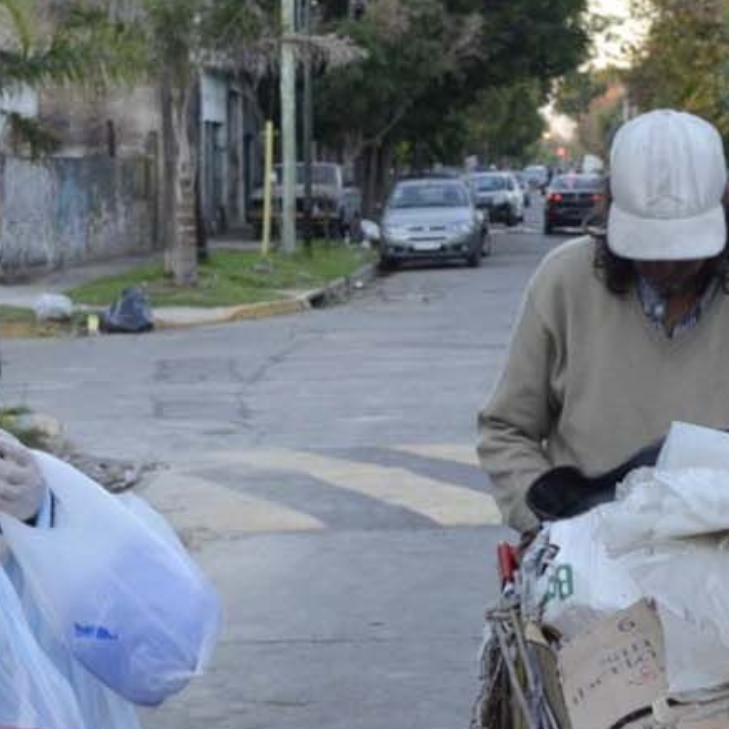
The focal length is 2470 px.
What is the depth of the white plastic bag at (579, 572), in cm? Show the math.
Edges: (552, 523), (596, 617)
Real span: about 15.1 cm
Span in pixels = sqrt((596 - 552)^2 + (617 - 523)^2) = 104 px
Depth = focal length * real span / span in pixels = 2470 * 15.1 / 104 = 358.6 cm
